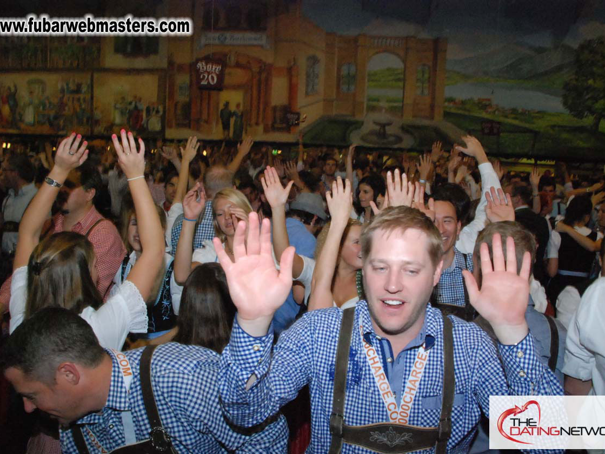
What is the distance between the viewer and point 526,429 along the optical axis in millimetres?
1786

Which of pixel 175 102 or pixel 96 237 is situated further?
pixel 175 102

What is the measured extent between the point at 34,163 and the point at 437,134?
1205 centimetres

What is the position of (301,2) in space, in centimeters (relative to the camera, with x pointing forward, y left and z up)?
(1791, 4, 738)

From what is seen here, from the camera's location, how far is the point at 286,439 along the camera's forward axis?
2056 millimetres

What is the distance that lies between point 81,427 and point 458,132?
55.6ft

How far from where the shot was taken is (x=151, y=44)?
18.9 m

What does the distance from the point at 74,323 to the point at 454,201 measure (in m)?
3.38

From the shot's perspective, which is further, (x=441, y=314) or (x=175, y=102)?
(x=175, y=102)

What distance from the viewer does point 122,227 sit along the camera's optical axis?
13.6 feet

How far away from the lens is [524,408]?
1713mm

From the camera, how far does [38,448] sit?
8.03ft

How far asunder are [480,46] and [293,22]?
6108mm

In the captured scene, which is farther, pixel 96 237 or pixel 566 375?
pixel 96 237

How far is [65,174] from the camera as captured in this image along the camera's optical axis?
279 centimetres

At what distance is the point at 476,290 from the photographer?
1773 millimetres

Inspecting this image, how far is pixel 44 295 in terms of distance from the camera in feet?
7.69

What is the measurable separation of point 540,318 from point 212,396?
59.3 inches

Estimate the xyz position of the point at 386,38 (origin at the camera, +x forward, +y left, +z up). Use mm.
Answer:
(17834, -2745, 6162)

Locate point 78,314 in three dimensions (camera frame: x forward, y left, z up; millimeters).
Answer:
(2332, 960, -373)

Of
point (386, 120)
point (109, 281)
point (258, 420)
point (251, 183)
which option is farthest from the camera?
point (386, 120)

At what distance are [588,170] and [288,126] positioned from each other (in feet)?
30.6

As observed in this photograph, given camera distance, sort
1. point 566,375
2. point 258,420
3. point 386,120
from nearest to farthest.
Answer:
point 258,420 < point 566,375 < point 386,120
